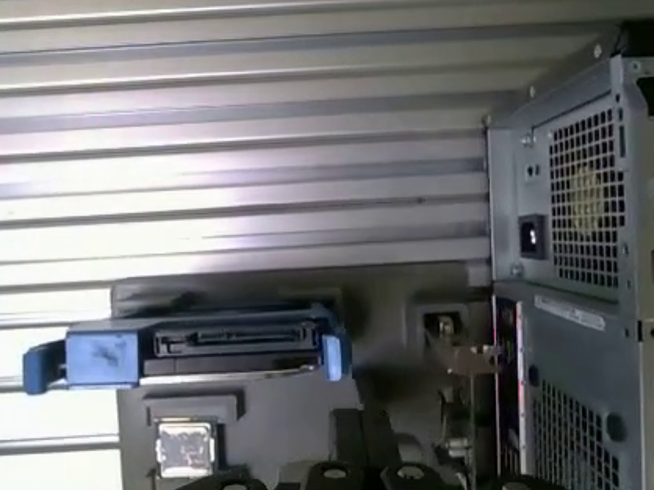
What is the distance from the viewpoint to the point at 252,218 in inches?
14.78

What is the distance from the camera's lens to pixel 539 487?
0.361 feet

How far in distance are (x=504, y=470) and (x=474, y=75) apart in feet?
0.772

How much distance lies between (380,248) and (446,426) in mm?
113

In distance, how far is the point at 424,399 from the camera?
374 mm

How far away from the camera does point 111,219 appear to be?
1.225ft

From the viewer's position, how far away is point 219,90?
37.3cm

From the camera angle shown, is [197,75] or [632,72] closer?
[632,72]

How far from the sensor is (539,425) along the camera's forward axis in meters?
0.306

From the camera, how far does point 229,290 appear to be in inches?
14.77

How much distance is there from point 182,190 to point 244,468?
17.3 centimetres

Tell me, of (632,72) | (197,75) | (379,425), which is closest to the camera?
(379,425)

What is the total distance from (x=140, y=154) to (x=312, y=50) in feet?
0.397

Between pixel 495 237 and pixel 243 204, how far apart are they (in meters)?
0.152

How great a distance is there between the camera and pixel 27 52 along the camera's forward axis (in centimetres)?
37.0

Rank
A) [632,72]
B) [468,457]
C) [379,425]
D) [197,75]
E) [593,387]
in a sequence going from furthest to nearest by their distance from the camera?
1. [197,75]
2. [468,457]
3. [593,387]
4. [632,72]
5. [379,425]

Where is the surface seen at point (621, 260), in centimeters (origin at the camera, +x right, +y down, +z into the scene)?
(10.3, 0.6, 21.8)

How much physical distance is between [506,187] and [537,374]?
0.380 feet

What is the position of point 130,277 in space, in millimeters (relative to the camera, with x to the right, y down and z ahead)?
(-119, 20, 373)

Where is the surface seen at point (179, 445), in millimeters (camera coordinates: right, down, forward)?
(-87, 118, 358)

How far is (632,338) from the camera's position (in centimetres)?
21.4

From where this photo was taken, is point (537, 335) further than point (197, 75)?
No

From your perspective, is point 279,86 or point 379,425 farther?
point 279,86
